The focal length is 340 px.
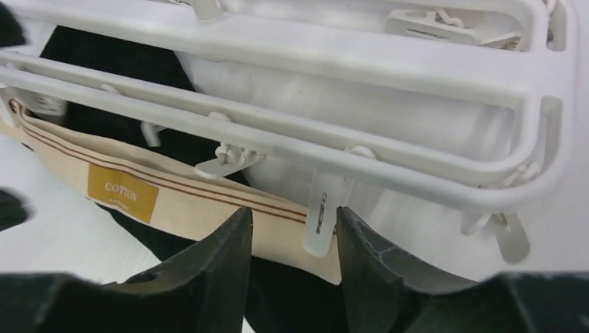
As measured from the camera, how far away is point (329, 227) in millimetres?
172

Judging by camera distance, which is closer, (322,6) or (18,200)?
(18,200)

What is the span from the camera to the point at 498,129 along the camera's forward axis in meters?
0.191

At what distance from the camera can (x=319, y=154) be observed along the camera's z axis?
0.462ft

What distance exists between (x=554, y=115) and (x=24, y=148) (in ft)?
1.173

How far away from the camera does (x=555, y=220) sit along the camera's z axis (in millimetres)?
176

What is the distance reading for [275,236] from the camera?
7.43 inches

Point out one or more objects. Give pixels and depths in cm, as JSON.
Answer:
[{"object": "table", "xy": [54, 236], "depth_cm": 25.4}]

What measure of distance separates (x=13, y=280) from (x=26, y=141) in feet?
0.849

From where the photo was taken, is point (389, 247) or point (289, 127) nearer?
point (389, 247)

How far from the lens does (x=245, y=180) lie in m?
0.217

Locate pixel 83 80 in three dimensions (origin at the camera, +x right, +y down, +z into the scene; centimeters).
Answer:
(-11.6, -4.7, 18.6)

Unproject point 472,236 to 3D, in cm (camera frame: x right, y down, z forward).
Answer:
(9.9, 3.9, 18.4)

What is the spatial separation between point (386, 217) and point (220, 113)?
11.1 centimetres

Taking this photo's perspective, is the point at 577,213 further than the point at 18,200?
Yes

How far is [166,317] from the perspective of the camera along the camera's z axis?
0.173 ft

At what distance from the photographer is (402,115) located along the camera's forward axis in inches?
8.11
